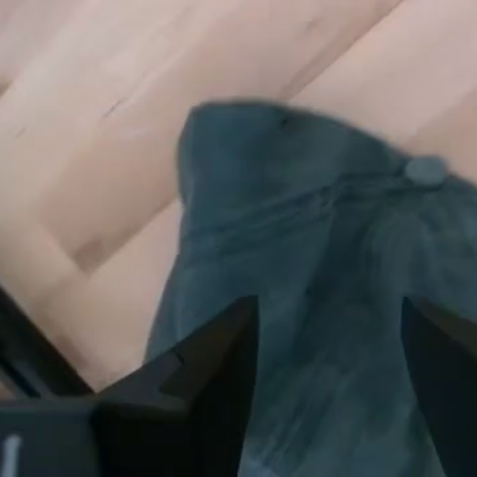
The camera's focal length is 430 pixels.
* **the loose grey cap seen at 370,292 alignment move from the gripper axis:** Right by 1.0 inches, then down by 1.3 inches.
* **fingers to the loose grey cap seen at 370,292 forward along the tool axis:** 3.2 inches.
